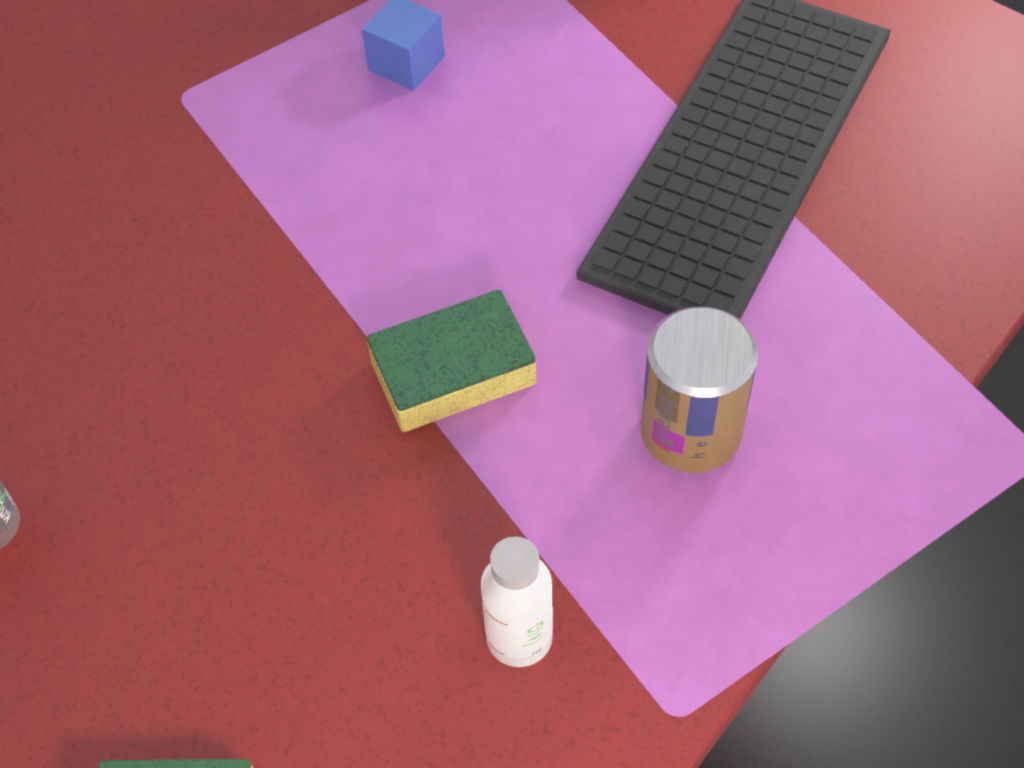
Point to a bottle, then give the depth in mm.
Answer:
(517,603), 910 mm

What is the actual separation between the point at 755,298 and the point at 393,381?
293 mm

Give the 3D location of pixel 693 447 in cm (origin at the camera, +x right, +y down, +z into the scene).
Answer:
(12.6, 4.4, 102.5)

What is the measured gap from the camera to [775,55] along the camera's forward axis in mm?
1262

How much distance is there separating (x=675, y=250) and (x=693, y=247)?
0.047 ft

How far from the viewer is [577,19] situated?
1.32 m

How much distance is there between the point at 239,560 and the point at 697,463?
1.083 ft

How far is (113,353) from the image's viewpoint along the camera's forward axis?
1.13 m

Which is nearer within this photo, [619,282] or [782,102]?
[619,282]

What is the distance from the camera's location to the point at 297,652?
3.262 feet

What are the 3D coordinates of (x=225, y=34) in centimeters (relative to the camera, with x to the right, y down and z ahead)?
(-25.7, -31.4, 132.0)

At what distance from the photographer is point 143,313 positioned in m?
1.15

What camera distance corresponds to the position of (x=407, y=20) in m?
1.25

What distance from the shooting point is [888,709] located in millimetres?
1786

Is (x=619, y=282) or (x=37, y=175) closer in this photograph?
(x=619, y=282)

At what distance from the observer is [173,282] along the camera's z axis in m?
1.17

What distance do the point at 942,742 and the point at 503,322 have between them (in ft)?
3.19

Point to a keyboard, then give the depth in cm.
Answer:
[735, 159], 119.9 cm

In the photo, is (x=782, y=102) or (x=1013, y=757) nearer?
(x=782, y=102)
